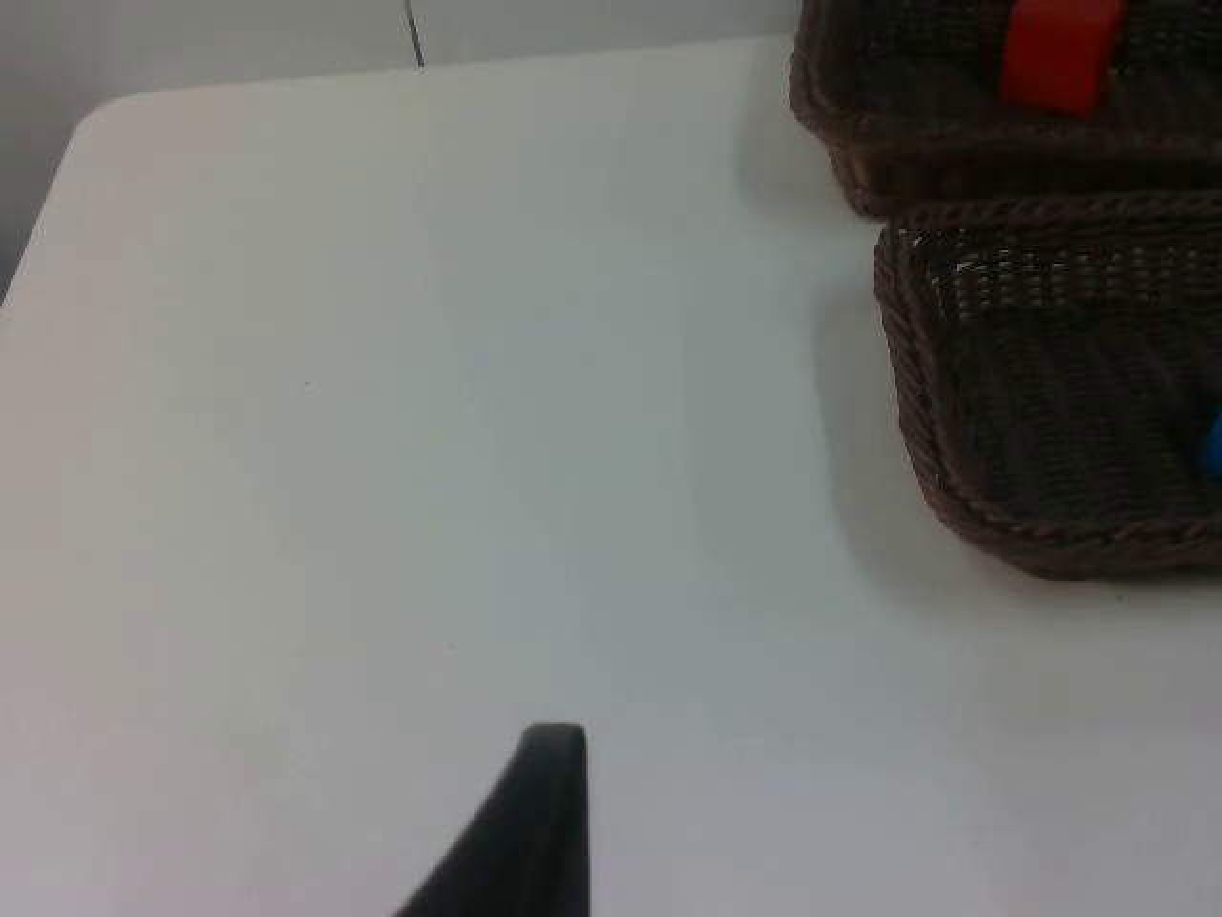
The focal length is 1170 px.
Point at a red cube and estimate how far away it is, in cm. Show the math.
Location: (1054, 46)
Opposite edges: (1007, 40), (1110, 60)
Size in pixels = √((1110 - 1007)² + (60 - 40)²) = 105 px
Actual size ≈ 5.3 cm
Depth = focal length × actual size / size in pixels = 1170 × 5.3 / 105 = 59.1 cm
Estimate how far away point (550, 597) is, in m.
0.48
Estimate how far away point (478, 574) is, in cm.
48.8
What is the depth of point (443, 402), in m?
0.55
